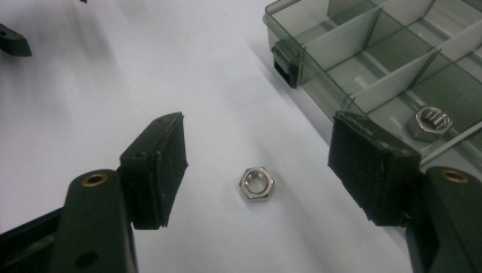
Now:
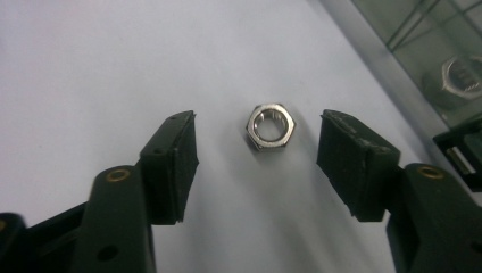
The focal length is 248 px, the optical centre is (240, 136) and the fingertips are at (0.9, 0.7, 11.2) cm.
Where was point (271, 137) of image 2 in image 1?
[257, 190]
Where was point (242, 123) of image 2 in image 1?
[237, 182]
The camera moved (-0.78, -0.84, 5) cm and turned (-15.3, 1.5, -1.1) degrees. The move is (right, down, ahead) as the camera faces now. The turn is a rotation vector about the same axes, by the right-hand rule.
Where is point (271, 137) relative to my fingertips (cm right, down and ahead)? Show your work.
Same point in image 1: (257, 190)
Lens distortion: small
Without the rotation = (257, 190) rotated by (15.3, -1.5, 1.1) degrees = (250, 123)
Parallax in x = 250 - 271 = -21 px
Pixels from centre = 250 - 240 = 10 px
Depth = (focal length * move right - pixels from centre * move ahead) / parallax = (248 * (-0.78) - 10 * 5) / (-21) = (-193.44 - 50) / (-21) = -243.44 / (-21) = 11.6 cm
Right of the camera = (x - centre x) * depth / focal length = (271 - 240) * 11.6 / 248 = 1.4 cm
Down from the camera = (y - centre y) * depth / focal length = (137 - 136) * 11.6 / 248 = 0.0 cm
Offset = (right, down, depth) - fingertips = (1.4, 0.0, 11.6) - (0.9, 0.7, 11.2) = (0.5, -0.7, 0.4) cm
Between the fingers? maybe
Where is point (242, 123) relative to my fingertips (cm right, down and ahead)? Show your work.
Same point in image 1: (237, 182)
Lens distortion: small
Without the rotation = (237, 182) rotated by (15.3, -1.5, 1.1) degrees = (230, 115)
Parallax in x = 230 - 242 = -12 px
Pixels from centre = 230 - 240 = -10 px
Depth = (focal length * move right - pixels from centre * move ahead) / parallax = (248 * (-0.78) - (-10) * 5) / (-12) = (-193.44 - (-50)) / (-12) = -143.44 / (-12) = 12.0 cm
Right of the camera = (x - centre x) * depth / focal length = (242 - 240) * 12.0 / 248 = 0.1 cm
Down from the camera = (y - centre y) * depth / focal length = (123 - 136) * 12.0 / 248 = -0.6 cm
Offset = (right, down, depth) - fingertips = (0.1, -0.6, 12.0) - (0.9, 0.7, 11.2) = (-0.8, -1.3, 0.8) cm
Between the fingers? maybe
